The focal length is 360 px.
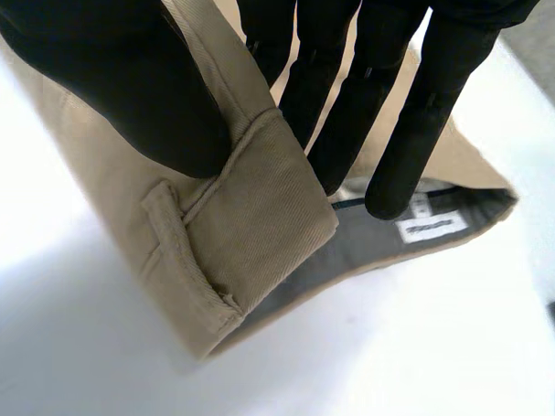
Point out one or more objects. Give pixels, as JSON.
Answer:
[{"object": "waistband", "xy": [250, 229]}, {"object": "white label", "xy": [430, 228]}]

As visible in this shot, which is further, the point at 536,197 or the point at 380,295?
the point at 536,197

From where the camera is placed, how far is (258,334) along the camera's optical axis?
18.4 cm

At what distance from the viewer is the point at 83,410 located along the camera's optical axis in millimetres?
138

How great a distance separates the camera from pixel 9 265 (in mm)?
148

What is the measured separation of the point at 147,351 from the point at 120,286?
0.032 m

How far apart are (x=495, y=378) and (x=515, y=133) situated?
1.074 ft

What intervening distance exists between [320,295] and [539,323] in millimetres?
213

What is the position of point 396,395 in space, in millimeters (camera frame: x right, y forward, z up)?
(68, 205, -107)

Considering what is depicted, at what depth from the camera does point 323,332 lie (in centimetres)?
20.1

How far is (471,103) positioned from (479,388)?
1.074ft

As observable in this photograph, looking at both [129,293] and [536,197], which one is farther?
[536,197]

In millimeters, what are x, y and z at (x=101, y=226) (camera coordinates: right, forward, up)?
(-84, 170, -9)

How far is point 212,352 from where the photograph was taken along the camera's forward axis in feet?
0.548

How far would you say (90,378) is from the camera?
0.472 feet

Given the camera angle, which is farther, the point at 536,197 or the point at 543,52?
the point at 543,52

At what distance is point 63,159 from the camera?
17.4 centimetres

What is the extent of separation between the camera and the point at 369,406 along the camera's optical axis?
0.195m
